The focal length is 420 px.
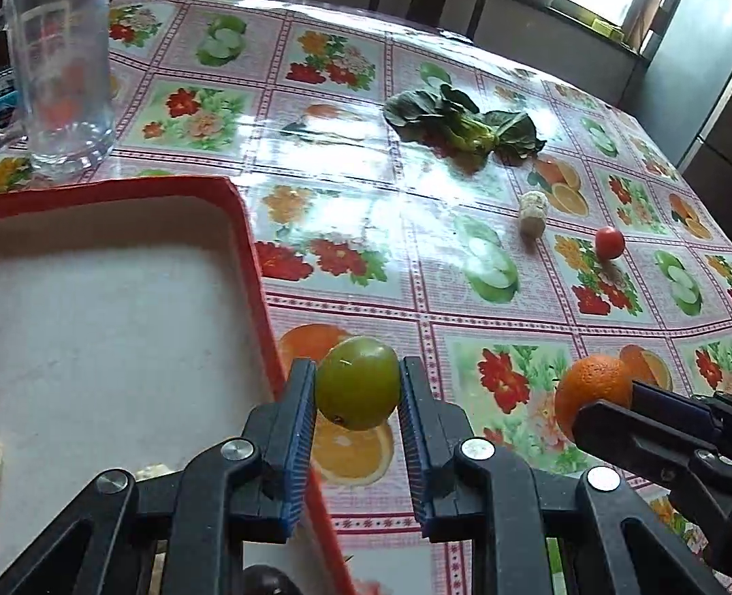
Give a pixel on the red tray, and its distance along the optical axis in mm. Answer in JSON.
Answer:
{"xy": [247, 249], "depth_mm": 221}

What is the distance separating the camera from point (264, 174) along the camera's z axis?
0.999ft

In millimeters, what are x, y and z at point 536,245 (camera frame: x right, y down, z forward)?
(146, -43, 338)

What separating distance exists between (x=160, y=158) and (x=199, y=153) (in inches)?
1.27

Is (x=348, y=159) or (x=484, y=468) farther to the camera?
(x=348, y=159)

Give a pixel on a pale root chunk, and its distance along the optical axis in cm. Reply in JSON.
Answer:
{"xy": [532, 212], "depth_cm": 32.6}

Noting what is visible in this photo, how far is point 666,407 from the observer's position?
13.3 cm

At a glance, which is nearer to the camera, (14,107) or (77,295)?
(77,295)

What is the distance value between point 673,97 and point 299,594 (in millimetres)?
1856

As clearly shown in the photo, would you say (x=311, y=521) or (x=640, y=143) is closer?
(x=311, y=521)

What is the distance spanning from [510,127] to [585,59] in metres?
1.476

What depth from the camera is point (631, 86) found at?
1.422m

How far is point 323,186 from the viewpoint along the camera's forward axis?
310 mm

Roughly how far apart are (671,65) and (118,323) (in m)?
1.944

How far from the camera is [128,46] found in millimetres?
319

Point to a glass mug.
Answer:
(58, 69)

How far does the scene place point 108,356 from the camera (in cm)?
18.5

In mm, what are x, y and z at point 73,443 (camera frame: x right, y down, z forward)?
(-135, 72, 153)

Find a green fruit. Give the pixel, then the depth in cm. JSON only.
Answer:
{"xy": [355, 382], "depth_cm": 11.2}

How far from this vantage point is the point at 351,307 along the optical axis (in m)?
0.249

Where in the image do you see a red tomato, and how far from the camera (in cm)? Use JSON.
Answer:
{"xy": [609, 242], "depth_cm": 34.4}

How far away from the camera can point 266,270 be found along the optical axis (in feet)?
0.817
